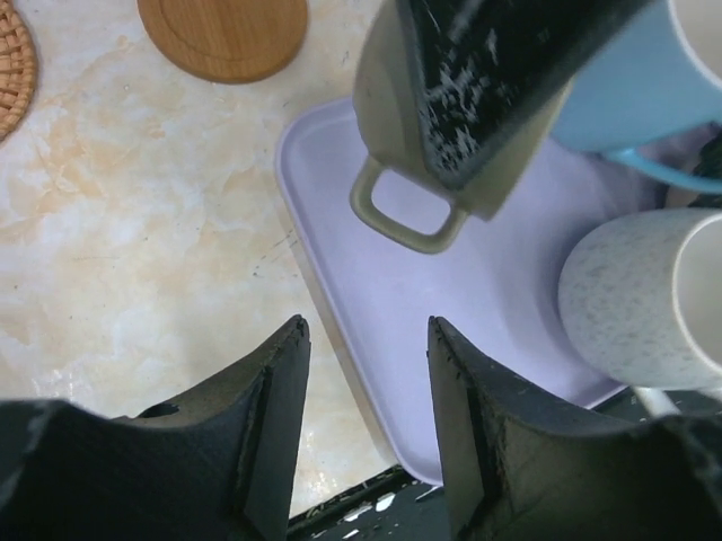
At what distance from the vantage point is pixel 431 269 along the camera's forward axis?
257mm

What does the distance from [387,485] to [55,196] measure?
228mm

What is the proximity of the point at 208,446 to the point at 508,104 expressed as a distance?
8.4 centimetres

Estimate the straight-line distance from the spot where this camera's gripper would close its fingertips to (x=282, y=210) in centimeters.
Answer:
11.8

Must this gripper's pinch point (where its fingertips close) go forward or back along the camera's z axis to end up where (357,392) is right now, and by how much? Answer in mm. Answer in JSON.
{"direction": "forward", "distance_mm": 93}

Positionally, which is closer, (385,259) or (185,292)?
(185,292)

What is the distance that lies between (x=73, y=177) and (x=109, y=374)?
10.1 centimetres

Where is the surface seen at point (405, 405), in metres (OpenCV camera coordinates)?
(0.022, 0.074, 0.244)

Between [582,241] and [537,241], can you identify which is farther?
[537,241]

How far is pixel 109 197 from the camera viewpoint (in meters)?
0.224

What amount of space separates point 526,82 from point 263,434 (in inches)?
3.40

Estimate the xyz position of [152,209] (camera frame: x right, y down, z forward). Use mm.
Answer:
(-111, -32, 228)

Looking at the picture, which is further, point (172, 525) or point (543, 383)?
point (543, 383)

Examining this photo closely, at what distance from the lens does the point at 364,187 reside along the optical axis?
0.140 m

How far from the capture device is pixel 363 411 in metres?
0.242

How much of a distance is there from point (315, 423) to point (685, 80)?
23.8 centimetres

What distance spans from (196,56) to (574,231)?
0.807 ft

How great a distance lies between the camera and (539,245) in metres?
0.274

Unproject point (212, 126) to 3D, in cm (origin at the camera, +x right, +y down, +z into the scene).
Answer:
(-8.4, -7.9, 23.9)

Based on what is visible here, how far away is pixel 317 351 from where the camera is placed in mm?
240

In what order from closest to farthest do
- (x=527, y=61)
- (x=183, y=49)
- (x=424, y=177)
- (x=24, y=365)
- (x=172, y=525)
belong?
1. (x=172, y=525)
2. (x=527, y=61)
3. (x=424, y=177)
4. (x=24, y=365)
5. (x=183, y=49)

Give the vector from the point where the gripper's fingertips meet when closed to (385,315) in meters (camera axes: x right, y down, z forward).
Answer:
(0.009, 0.005, 0.098)

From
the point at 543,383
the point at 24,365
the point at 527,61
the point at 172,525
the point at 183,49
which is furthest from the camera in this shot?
the point at 543,383

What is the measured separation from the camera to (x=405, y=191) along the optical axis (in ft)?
0.847

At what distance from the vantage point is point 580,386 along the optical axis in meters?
0.269

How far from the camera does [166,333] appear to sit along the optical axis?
8.80 inches

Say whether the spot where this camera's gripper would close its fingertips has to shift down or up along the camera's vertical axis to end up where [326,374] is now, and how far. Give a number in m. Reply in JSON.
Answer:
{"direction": "down", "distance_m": 0.037}
